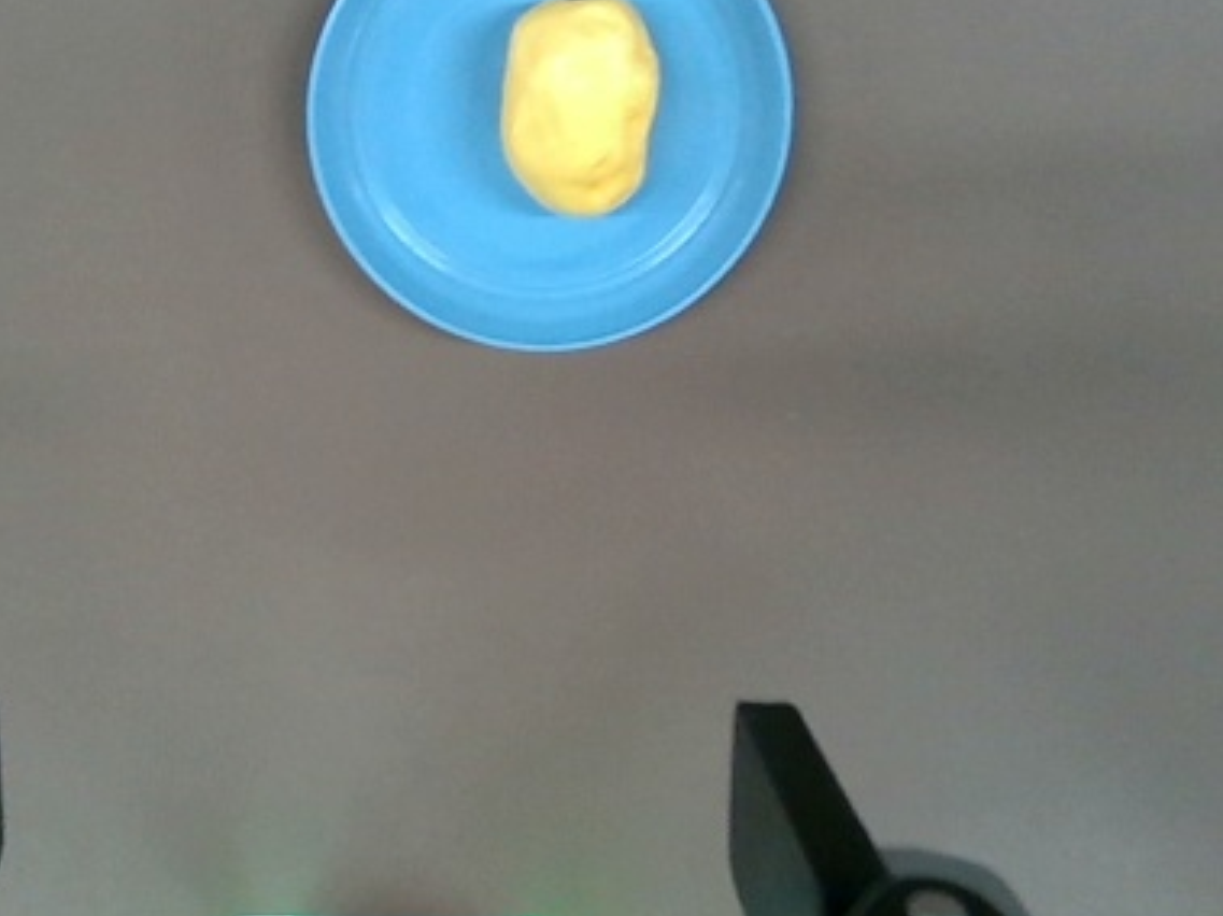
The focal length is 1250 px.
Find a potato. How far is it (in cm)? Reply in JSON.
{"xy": [576, 104], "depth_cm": 47.5}
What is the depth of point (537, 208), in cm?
53.3
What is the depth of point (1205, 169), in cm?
52.9
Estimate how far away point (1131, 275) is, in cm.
54.2
